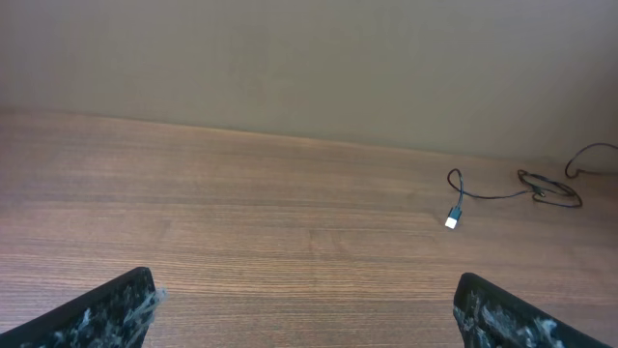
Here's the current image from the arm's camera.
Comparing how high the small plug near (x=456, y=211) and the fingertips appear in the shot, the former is higher.
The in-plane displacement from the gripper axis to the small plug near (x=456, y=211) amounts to 21.2 cm to the right and 17.4 cm down.
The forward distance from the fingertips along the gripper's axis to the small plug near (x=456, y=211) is 31.3 cm.
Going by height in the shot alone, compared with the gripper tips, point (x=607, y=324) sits lower.
